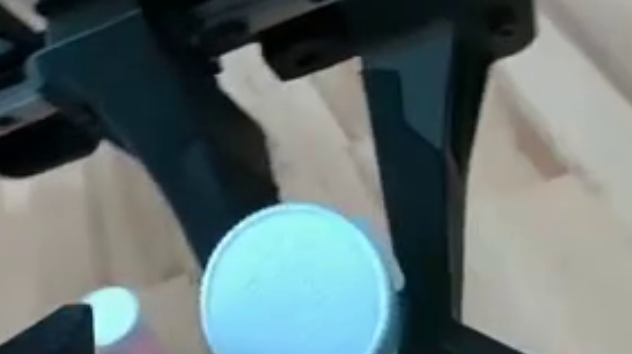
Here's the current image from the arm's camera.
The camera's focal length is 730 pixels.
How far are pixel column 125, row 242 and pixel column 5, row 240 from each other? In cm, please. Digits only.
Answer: 7.5
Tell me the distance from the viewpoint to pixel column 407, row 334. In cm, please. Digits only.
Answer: 10.7
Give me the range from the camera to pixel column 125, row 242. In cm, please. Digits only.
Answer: 37.4
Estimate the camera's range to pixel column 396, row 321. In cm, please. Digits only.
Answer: 9.8
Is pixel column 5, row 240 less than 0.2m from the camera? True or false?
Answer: False
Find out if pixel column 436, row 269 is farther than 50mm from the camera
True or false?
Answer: True
